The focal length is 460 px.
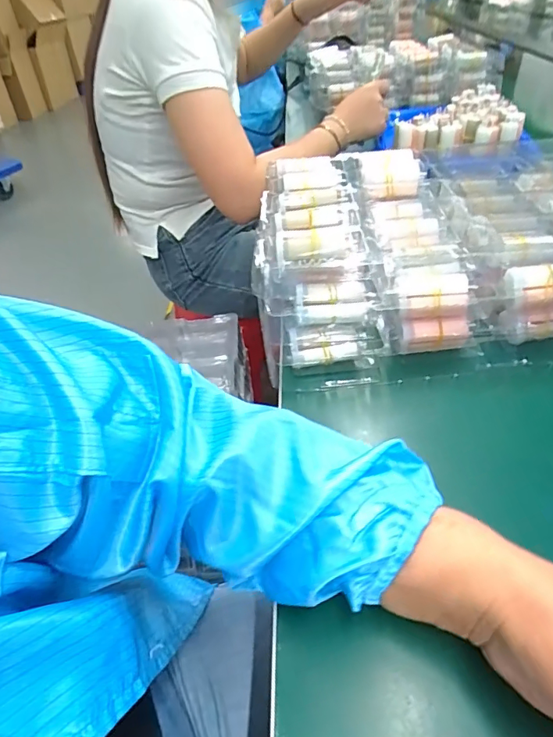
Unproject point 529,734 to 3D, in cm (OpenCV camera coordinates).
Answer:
(11.9, 17.2, 21.6)

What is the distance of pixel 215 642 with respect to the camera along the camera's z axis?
37.4 cm

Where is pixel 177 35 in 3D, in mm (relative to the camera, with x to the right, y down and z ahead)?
(-138, -464, 640)

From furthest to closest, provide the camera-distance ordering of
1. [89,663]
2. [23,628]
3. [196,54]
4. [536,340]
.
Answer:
[196,54] → [536,340] → [89,663] → [23,628]

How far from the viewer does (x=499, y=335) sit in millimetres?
395

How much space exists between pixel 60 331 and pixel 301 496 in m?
0.160

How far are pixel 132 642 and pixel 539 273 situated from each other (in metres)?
0.403

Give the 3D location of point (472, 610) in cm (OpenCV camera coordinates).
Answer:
(9.1, 11.2, 21.3)

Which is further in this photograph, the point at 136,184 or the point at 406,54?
the point at 406,54

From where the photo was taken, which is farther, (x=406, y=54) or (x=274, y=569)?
(x=406, y=54)

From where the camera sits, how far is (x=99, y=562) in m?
0.256

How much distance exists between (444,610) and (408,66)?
1.115m

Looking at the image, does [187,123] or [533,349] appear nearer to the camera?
[533,349]

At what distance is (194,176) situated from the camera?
0.826m

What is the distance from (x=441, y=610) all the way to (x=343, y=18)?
1.751 meters

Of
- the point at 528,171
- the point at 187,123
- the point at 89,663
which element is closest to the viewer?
the point at 89,663

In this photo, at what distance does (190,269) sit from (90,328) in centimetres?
67.3

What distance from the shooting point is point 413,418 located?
1.396 ft

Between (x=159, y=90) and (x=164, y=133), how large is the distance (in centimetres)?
8.4

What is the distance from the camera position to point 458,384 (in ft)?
1.356

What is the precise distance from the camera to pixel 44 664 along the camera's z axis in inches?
7.34

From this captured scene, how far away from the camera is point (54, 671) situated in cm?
19.0

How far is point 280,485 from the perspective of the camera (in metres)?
0.254
